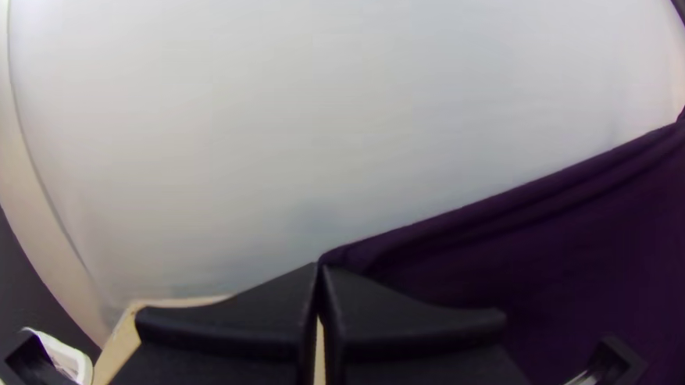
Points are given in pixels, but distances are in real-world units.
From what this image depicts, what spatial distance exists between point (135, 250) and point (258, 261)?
0.921ft

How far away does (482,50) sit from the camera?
0.267 m

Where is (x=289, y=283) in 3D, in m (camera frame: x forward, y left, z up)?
(0.073, 0.015, -0.026)

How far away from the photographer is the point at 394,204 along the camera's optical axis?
35.8 cm

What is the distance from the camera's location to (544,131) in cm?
30.5

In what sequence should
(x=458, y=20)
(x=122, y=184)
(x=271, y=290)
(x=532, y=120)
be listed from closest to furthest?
(x=271, y=290) → (x=458, y=20) → (x=532, y=120) → (x=122, y=184)

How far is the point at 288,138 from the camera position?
323 millimetres

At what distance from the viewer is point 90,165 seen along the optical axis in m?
0.338

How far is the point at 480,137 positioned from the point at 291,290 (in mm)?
331

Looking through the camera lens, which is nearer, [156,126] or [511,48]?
[511,48]

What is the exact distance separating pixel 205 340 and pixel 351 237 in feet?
1.140

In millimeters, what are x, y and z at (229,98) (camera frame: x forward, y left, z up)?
(300, 139, 118)

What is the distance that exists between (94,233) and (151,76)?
1.344ft

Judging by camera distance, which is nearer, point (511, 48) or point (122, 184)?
point (511, 48)

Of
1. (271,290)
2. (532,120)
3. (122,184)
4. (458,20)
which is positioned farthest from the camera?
(122,184)

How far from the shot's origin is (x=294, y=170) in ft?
1.119

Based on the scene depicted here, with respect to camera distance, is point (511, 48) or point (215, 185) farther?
point (215, 185)

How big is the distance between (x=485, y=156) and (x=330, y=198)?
220 millimetres

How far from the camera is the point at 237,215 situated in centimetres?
37.1

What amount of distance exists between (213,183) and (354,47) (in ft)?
0.853

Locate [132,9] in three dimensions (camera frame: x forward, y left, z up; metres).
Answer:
(0.231, 0.295, 0.273)

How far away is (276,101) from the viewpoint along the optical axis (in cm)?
30.3

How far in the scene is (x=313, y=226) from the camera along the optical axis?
375 millimetres
